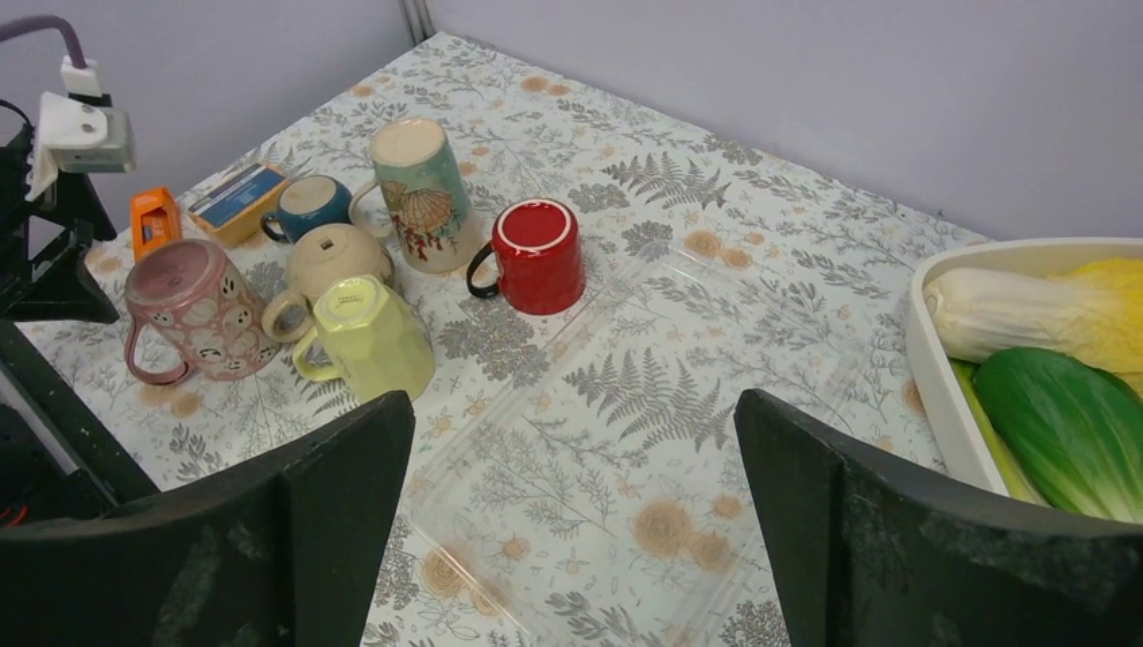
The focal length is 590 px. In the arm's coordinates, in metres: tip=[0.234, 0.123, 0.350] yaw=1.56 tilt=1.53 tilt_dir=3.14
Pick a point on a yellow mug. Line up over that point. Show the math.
Yellow mug: at (367, 329)
Where the gripper would land: (608, 643)
Offset right in the image: about -0.184 m
Offset up in the image: about 0.207 m
Image right, in the arm's axes = (cos(yaw), sin(yaw)) = (cos(1.56), sin(1.56)) = (0.011, 1.000)
Image up, in the arm's axes = (-sin(yaw), cos(yaw)) = (-1.000, 0.011)
Move = offset right * image right + offset up * image up = -0.184 * (0.011, 1.000) + 0.207 * (-1.000, 0.011) = (-0.209, -0.182) m
Goal = tip + move = (0.234, 0.123) + (-0.209, -0.182) = (0.025, -0.059) m
Distance to move = sqrt((-0.209)^2 + (-0.182)^2) = 0.277 m
Already lined up (within 0.02 m)? 0.277 >= 0.02, so no
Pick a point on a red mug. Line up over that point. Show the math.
Red mug: at (541, 282)
Where the gripper would land: (608, 643)
Offset right in the image: about -0.054 m
Offset up in the image: about 0.299 m
Image right, in the arm's axes = (cos(yaw), sin(yaw)) = (cos(1.56), sin(1.56)) = (0.011, 1.000)
Image up, in the arm's axes = (-sin(yaw), cos(yaw)) = (-1.000, 0.011)
Move = offset right * image right + offset up * image up = -0.054 * (0.011, 1.000) + 0.299 * (-1.000, 0.011) = (-0.300, -0.051) m
Goal = tip + move = (0.234, 0.123) + (-0.300, -0.051) = (-0.066, 0.072) m
Distance to move = sqrt((-0.300)^2 + (-0.051)^2) = 0.304 m
Already lined up (within 0.02 m)? 0.304 >= 0.02, so no
